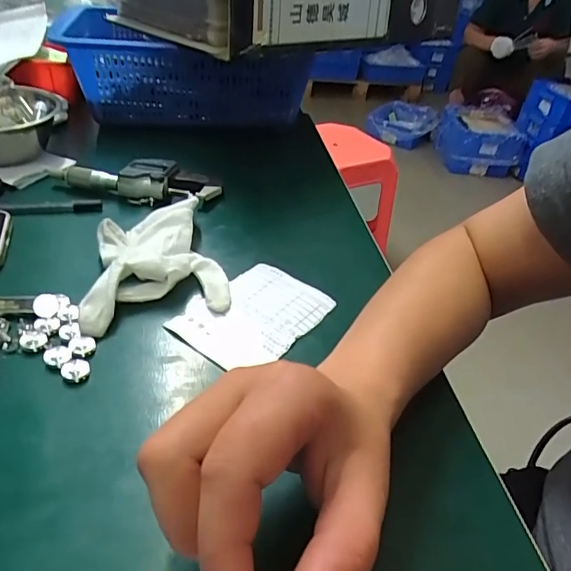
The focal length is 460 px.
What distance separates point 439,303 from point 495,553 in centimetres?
13.2

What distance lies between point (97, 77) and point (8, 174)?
14.6 cm

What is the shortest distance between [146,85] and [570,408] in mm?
690

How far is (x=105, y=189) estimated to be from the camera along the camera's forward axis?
0.440 m

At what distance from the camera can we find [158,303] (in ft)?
1.069

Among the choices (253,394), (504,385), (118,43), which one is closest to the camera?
(253,394)

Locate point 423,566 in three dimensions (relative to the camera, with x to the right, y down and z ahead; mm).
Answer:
(64, 131, 208)

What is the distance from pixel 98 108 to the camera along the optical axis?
21.07 inches

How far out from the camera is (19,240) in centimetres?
37.0

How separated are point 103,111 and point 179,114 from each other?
0.085m

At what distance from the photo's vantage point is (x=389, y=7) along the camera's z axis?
567 mm

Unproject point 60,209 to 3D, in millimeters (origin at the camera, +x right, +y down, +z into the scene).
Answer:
(-205, -68, 416)

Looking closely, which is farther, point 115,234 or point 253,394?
point 115,234

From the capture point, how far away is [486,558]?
0.691 feet

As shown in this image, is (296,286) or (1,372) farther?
(296,286)

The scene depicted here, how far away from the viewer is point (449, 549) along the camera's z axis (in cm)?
21.4

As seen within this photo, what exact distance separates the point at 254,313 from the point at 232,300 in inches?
0.82

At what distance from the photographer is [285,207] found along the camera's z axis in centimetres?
45.6

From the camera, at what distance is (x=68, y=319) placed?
0.301m

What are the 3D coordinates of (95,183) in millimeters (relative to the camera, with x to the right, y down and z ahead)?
(-180, -95, 439)

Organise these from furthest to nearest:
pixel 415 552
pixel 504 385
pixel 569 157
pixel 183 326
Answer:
pixel 504 385, pixel 183 326, pixel 569 157, pixel 415 552

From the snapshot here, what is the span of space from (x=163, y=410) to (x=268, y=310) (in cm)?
10.6

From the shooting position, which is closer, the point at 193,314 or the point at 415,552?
the point at 415,552
